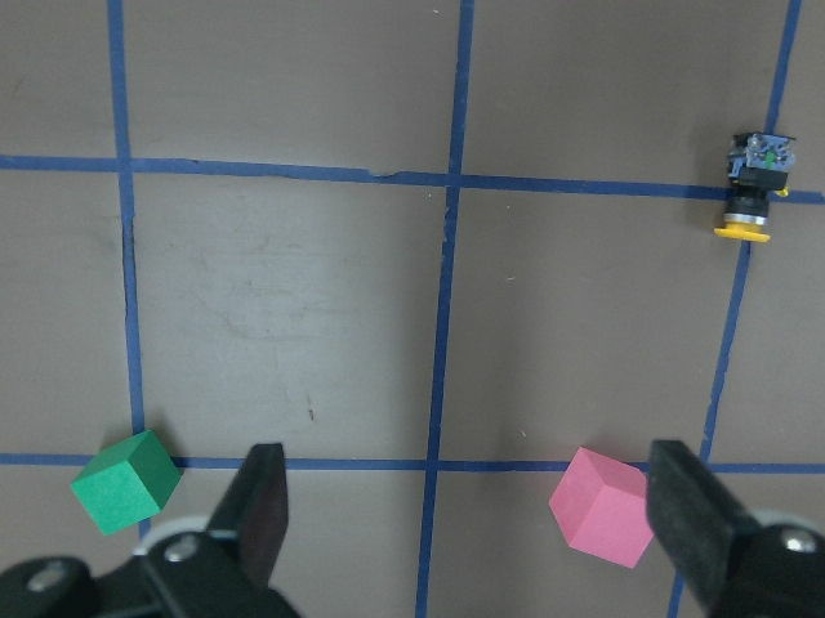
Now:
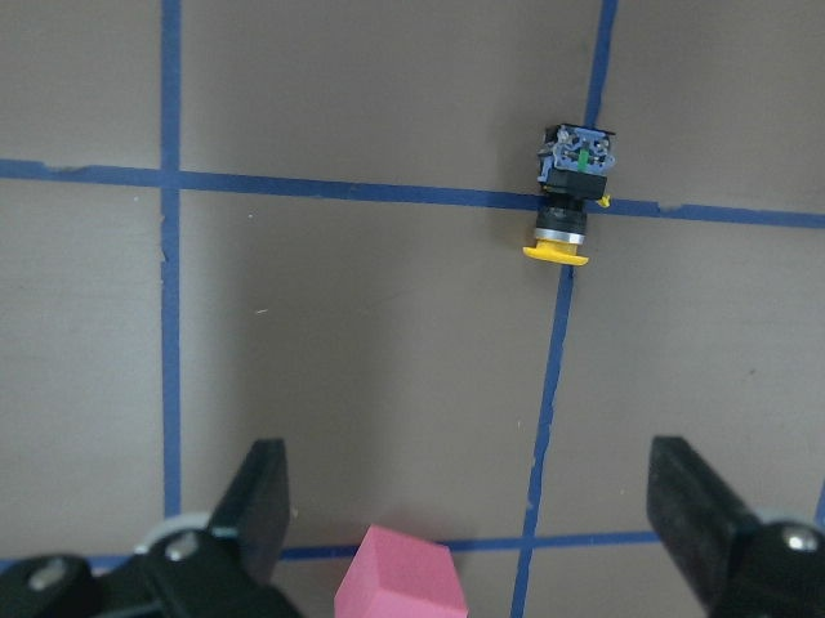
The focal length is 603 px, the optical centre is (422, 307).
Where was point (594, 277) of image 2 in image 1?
[768, 252]
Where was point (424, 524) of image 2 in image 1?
[620, 449]
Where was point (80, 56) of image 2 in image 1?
[400, 93]
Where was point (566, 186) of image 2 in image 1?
[755, 180]
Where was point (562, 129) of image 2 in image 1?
[753, 136]
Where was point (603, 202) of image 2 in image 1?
[783, 192]
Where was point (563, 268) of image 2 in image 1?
[743, 245]
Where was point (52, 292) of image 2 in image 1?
[367, 264]
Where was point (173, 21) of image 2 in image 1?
[465, 66]
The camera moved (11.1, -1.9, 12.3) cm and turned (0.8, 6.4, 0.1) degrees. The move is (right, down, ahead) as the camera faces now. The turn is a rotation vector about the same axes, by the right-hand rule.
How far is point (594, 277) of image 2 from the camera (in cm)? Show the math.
Same point in image 1: (768, 252)
Lens distortion: small
With the camera's turn undone = (768, 252) rotated by (-0.8, -6.4, -0.1) degrees = (683, 263)
Shift in x = 683 - 594 = 89 px
Pixels from centre = 683 - 422 = 261 px
Depth = (focal length · move right - pixels from centre · move ahead) / shift = (603 · 11.1 - 261 · 12.3) / 89 = (6693.3 - 3210.3) / 89 = 3483 / 89 = 39.1 cm
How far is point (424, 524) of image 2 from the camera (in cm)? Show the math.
Same point in image 1: (620, 449)
Lens distortion: small
With the camera's turn undone = (620, 449) rotated by (-0.8, -6.4, -0.1) degrees = (548, 453)
Shift in x = 548 - 424 = 124 px
Pixels from centre = 548 - 422 = 126 px
Depth = (focal length · move right - pixels from centre · move ahead) / shift = (603 · 11.1 - 126 · 12.3) / 124 = (6693.3 - 1549.8) / 124 = 5143.5 / 124 = 41.5 cm
